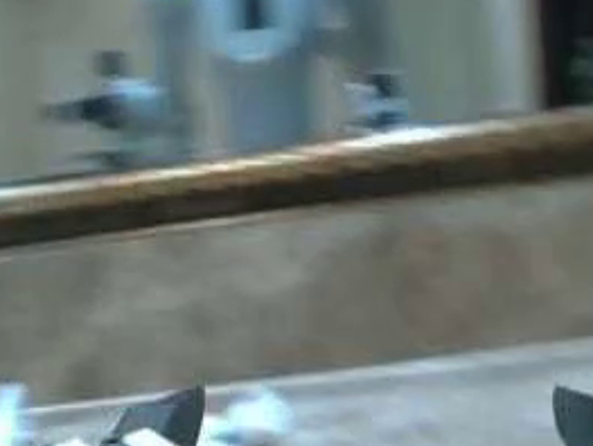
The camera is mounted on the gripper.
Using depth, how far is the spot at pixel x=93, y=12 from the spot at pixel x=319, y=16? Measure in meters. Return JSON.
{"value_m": 1.65}

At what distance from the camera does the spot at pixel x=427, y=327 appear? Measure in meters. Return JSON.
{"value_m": 0.74}

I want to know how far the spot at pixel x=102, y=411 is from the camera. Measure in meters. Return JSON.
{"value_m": 0.74}

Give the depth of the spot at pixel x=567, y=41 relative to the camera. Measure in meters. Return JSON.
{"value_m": 1.67}

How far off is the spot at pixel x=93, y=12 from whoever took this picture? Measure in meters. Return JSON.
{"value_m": 2.89}

